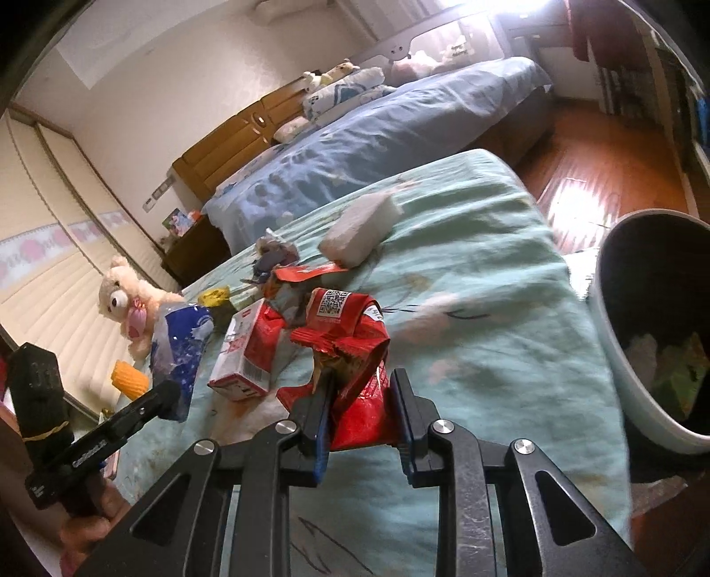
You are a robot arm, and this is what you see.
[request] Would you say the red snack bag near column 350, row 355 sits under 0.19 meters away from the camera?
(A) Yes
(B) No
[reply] (A)
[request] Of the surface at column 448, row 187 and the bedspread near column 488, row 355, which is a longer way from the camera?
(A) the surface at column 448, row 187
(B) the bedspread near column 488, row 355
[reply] (A)
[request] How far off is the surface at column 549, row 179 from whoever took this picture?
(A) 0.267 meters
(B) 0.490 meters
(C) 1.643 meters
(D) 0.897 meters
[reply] (D)
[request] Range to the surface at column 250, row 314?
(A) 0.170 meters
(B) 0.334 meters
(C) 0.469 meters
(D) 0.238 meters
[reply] (D)
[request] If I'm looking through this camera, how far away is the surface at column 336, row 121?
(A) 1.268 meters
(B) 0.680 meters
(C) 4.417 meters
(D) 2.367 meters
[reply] (A)
